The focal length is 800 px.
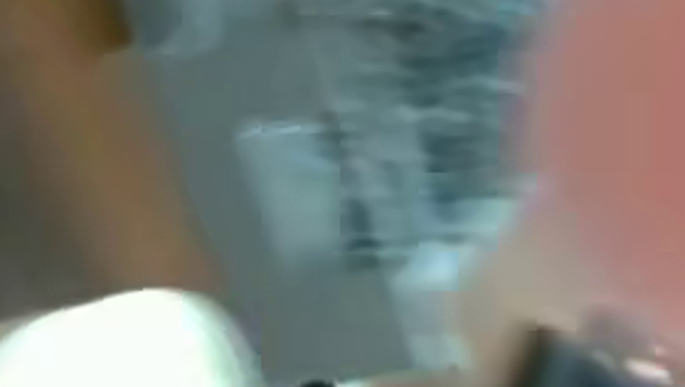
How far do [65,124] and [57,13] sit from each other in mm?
40

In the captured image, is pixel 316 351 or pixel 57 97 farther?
pixel 316 351

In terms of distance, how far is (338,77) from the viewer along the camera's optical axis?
0.292 meters

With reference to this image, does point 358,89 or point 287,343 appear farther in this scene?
point 287,343

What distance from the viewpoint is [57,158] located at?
0.297 m

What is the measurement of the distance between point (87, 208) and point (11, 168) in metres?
0.030

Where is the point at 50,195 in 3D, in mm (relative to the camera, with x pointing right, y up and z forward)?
(-95, 0, 293)

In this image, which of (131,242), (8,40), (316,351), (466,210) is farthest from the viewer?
(466,210)

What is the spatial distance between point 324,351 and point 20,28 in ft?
0.533

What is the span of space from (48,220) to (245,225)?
0.072m

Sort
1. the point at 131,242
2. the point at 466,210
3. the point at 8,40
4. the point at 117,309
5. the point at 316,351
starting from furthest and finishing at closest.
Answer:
the point at 466,210, the point at 316,351, the point at 131,242, the point at 8,40, the point at 117,309

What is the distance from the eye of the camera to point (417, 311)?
314 millimetres

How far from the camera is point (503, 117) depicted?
519 mm

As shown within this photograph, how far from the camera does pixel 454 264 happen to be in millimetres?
451

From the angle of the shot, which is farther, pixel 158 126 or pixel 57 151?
pixel 158 126

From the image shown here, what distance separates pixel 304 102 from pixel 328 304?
0.083 meters

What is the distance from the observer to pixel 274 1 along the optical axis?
0.953 feet

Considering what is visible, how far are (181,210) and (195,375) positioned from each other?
4.99 inches

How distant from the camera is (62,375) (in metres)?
0.191

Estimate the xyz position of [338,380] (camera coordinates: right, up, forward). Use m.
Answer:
(0.000, -0.076, 0.340)

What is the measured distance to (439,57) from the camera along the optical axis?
0.484 metres

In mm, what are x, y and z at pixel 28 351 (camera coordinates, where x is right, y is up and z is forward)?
(-65, -33, 190)

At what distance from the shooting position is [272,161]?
31.6 centimetres
